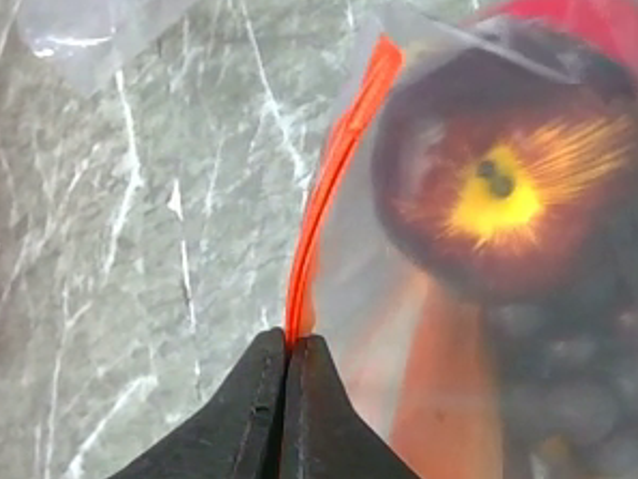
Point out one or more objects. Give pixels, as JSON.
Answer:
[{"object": "orange-red zipper", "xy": [336, 160]}, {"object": "red round fruit", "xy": [508, 160]}]

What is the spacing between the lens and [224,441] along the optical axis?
0.312 ft

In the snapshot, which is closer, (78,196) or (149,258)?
(149,258)

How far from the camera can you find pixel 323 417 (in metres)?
0.103

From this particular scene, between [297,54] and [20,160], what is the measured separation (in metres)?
0.247

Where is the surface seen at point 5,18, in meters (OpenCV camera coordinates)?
(-0.241, -0.170, 0.649)

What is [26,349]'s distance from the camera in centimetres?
59.2

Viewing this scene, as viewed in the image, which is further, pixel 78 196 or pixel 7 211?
pixel 7 211

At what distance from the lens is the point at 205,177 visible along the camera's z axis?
0.520m

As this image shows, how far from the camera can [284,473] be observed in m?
0.088

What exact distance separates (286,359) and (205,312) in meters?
0.383

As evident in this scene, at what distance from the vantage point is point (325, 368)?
4.95 inches

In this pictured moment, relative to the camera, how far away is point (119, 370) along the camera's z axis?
21.28 inches

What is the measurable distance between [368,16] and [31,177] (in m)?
0.285

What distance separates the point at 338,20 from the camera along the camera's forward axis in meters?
0.480

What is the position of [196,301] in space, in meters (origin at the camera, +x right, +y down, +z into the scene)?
(-0.074, 0.038, 0.513)

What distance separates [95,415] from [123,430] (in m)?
0.027
